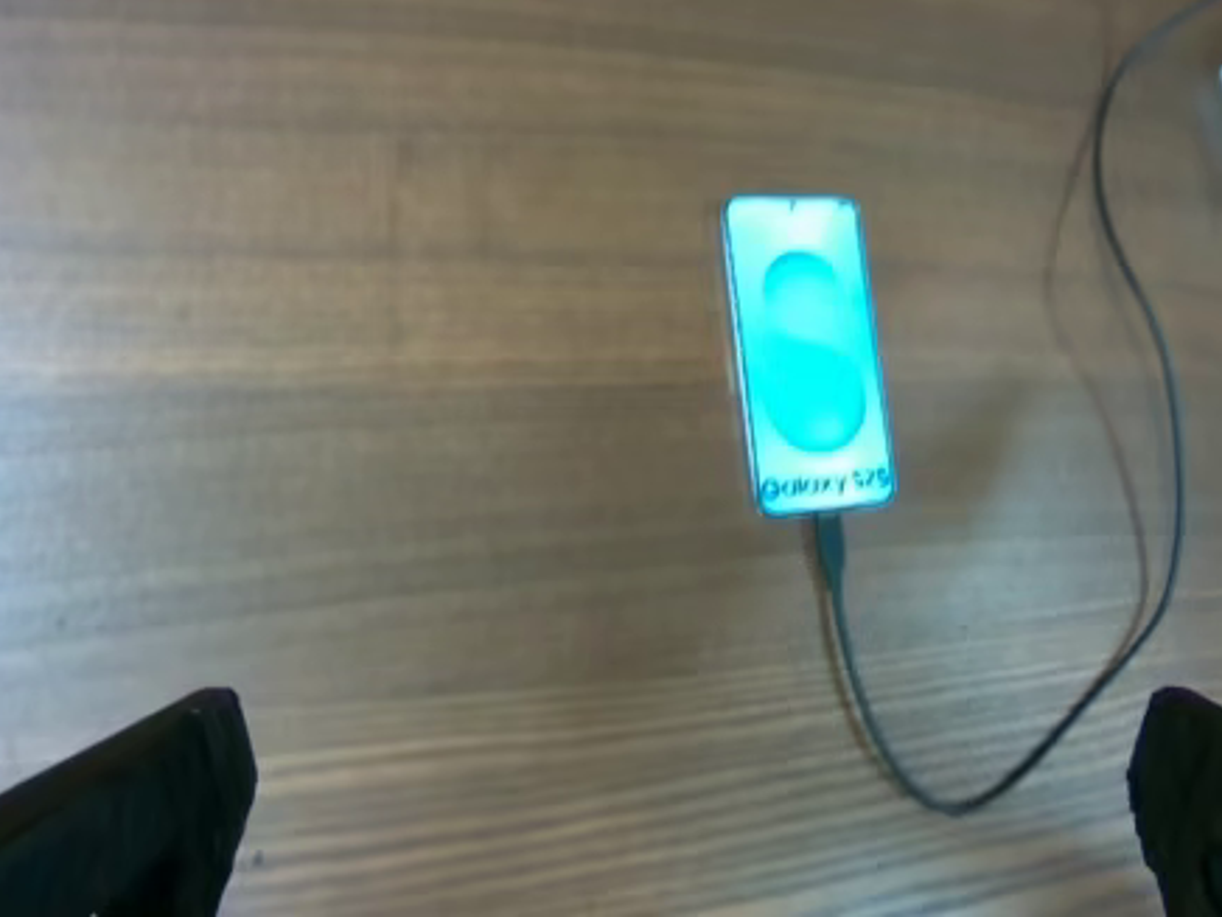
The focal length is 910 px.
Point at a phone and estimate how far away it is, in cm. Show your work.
Pixel: (794, 245)
Opposite edges: (784, 196), (828, 513)
Apparent span = sqrt((828 - 784)^2 + (513 - 196)^2) = 320 px
Real span ≈ 14.7 cm
Depth = focal length * real span / apparent span = 910 * 14.7 / 320 = 41.8 cm
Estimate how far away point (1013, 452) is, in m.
0.46
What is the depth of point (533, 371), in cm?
37.8
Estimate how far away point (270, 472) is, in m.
0.34
